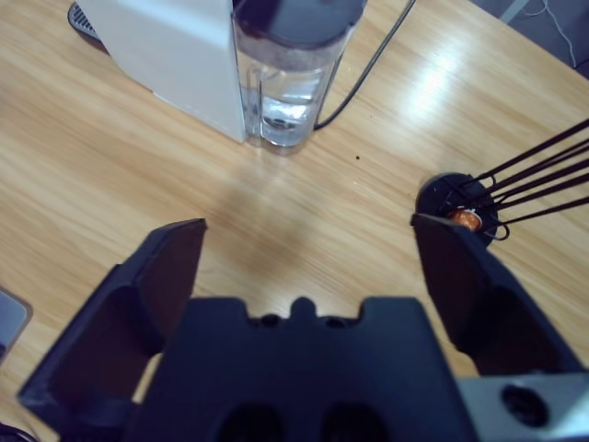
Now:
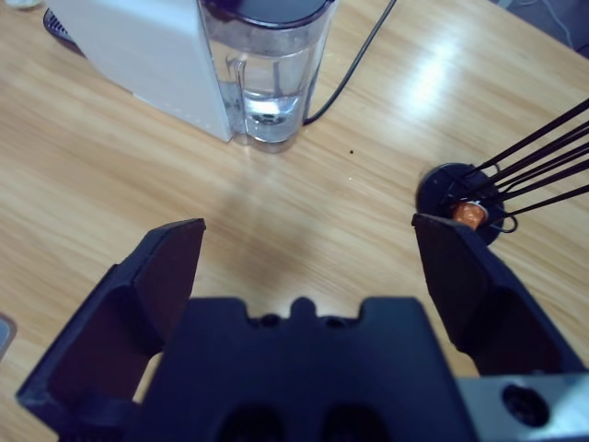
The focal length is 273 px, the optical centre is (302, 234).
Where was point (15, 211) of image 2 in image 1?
[35, 199]
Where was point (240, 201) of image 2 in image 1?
[251, 199]
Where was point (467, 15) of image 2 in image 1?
[472, 31]
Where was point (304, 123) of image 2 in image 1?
[314, 129]
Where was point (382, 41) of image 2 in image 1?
[391, 53]
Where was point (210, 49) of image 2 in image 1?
[237, 60]
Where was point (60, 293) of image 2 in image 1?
[78, 279]
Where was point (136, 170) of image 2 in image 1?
[154, 166]
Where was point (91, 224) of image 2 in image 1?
[110, 215]
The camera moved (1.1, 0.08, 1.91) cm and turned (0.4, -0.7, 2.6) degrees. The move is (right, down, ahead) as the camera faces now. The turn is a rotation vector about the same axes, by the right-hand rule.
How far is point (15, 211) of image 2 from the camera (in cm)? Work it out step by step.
In image 1: (35, 199)
Lens distortion: too large to triangulate
Estimated depth ~ 27.7 cm
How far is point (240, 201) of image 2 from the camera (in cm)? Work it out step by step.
In image 1: (251, 199)
Lens distortion: small
With the camera's turn undone = (251, 199) rotated by (-0.4, 0.7, -2.6) degrees = (253, 203)
Parallax in x = 253 - 240 = 13 px
Pixels from centre = 253 - 302 = -49 px
Depth = (focal length * move right - pixels from centre * move ahead) / parallax = (273 * 1.1 - (-49) * 1.91) / 13 = (300.3 - (-93.59)) / 13 = 393.89 / 13 = 30.3 cm
